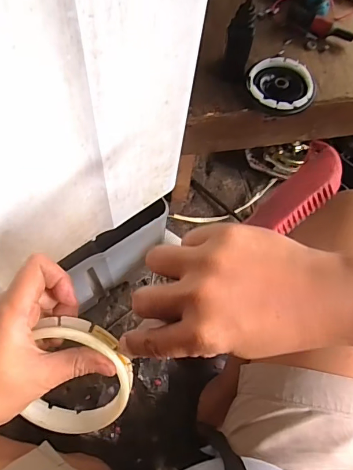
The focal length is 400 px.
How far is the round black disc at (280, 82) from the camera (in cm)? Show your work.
Edges: (245, 84), (315, 84)
Actual size ≈ 10.8 cm
Size in pixels = 315 − 245 = 70 px
Distance = focal length × actual size ÷ size in pixels = 400 × 10.8 ÷ 70 = 61.7 cm
